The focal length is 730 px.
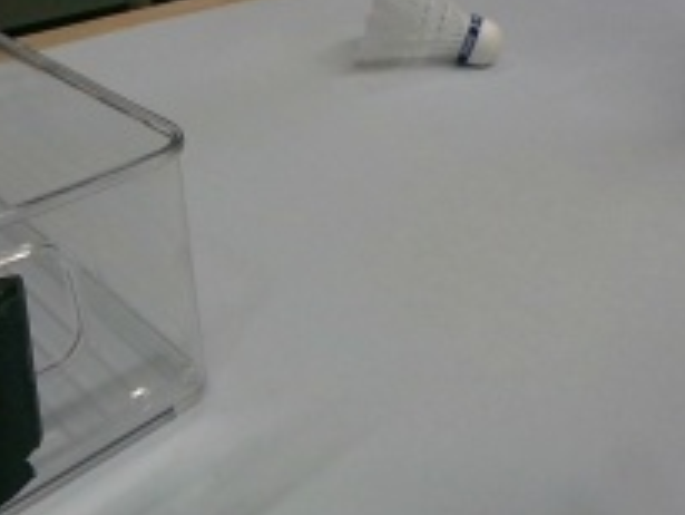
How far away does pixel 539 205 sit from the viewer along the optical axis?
29.6 centimetres

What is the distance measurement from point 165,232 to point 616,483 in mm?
128

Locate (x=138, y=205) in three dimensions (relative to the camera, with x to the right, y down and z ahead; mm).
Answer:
(-44, -11, 155)

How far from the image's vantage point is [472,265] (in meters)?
0.26

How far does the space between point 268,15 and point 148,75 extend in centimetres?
12.9

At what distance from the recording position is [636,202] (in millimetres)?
300

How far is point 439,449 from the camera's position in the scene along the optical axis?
0.19m

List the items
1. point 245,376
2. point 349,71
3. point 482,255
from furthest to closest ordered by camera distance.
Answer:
point 349,71 → point 482,255 → point 245,376

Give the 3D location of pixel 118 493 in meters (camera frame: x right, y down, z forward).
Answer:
(-0.056, 0.059, 0.178)

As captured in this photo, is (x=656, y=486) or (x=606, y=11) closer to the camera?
(x=656, y=486)

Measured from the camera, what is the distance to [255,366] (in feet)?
0.71

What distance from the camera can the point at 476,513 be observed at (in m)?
0.17

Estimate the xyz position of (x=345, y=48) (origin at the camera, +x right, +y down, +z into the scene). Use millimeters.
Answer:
(2, -127, 448)

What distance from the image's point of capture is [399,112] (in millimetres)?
371

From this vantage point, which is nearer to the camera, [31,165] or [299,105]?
[31,165]

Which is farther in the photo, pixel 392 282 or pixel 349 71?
pixel 349 71

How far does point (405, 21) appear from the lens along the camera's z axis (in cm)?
40.3

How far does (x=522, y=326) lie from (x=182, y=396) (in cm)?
10.9

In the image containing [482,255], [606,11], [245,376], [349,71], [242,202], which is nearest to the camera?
[245,376]

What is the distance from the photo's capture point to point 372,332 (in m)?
0.23

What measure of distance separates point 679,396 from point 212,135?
0.762ft

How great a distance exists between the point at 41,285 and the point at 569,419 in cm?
14.1

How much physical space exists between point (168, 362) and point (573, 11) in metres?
0.43
